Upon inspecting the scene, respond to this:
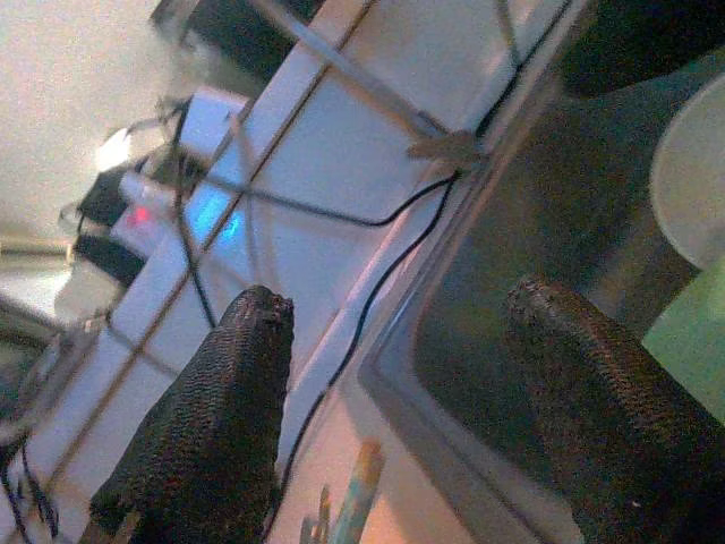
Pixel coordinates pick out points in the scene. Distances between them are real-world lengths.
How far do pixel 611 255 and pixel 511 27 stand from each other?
302mm

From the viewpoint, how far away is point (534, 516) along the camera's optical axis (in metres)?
0.185

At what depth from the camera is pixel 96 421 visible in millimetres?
472

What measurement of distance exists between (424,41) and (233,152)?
0.257 metres

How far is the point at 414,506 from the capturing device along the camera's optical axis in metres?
0.260

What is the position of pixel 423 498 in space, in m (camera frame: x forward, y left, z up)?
(0.256, -0.033, -0.125)

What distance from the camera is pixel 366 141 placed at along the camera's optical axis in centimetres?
50.7

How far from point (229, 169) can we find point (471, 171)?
25.8cm

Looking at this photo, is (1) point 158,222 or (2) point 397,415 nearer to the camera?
(2) point 397,415

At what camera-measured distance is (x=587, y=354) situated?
7.5 cm

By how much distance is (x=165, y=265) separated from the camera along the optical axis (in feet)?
1.530

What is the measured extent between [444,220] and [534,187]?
9.9 centimetres

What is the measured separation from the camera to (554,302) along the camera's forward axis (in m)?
0.088

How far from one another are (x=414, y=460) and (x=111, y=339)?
0.337 meters

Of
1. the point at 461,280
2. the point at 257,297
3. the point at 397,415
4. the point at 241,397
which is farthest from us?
the point at 461,280

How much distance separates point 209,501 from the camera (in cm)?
6.3

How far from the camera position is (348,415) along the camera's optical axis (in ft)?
1.434

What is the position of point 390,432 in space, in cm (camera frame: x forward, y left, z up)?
(34.3, -1.9, -11.8)

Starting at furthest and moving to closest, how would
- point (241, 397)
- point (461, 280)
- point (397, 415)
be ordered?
point (461, 280) → point (397, 415) → point (241, 397)

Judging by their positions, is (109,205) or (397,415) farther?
(109,205)

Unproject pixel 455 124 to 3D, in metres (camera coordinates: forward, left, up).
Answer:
(0.550, -0.110, 0.181)

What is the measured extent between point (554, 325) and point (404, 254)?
443mm

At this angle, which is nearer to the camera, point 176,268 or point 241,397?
point 241,397
